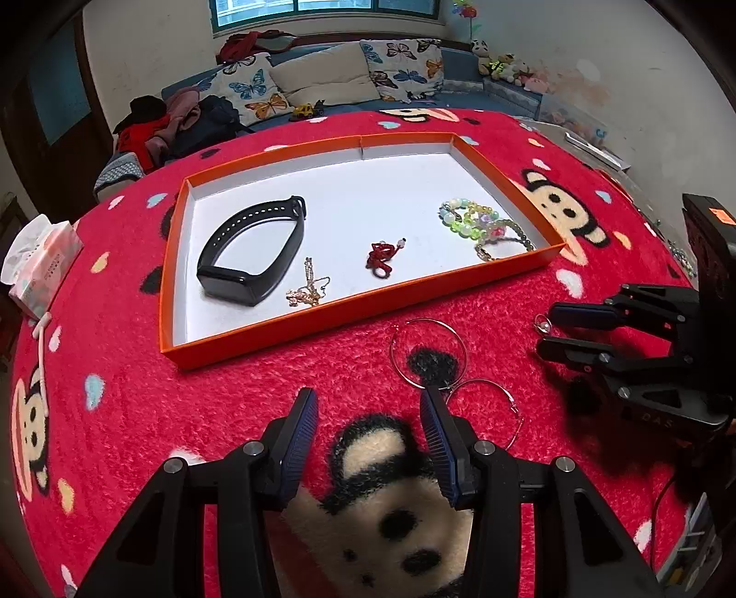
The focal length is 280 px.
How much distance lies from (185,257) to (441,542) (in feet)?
0.860

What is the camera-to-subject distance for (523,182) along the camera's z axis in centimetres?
27.8

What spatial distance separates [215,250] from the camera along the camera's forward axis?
18.8 cm

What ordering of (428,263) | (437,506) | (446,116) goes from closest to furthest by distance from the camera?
(437,506) → (428,263) → (446,116)

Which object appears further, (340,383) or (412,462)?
(340,383)

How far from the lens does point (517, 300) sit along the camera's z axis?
19.2 centimetres

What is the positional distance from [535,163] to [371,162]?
0.244m

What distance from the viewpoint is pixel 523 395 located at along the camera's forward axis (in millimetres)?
154

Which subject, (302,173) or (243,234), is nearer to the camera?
(243,234)

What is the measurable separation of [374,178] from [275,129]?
0.216m

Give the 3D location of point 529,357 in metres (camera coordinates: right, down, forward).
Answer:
(0.110, 0.025, 0.169)

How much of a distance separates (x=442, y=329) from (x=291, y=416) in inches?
4.51

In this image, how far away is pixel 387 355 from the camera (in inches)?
6.49

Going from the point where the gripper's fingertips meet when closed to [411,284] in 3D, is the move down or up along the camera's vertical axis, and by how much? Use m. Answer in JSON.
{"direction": "up", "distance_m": 0.054}

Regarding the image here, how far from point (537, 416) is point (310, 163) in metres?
0.295

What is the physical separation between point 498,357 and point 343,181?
20.6 centimetres

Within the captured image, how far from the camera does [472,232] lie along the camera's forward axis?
8.44 inches

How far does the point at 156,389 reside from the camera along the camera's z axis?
0.474 ft

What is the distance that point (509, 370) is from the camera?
6.47 inches

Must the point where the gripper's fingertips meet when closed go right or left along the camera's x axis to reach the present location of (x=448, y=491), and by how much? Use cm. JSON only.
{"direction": "right", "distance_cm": 2.4}

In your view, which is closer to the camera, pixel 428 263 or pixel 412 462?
pixel 412 462

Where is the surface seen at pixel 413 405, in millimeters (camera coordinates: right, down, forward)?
(25, 47, 150)

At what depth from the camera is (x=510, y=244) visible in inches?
8.64

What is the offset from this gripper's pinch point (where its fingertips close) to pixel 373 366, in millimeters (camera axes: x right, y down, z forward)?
(3, -8, 30)

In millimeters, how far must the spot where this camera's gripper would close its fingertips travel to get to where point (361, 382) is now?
25

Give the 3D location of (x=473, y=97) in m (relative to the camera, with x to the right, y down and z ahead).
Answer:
(0.746, -1.584, 1.450)

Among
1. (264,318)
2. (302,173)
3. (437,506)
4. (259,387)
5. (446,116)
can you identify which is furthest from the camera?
(446,116)
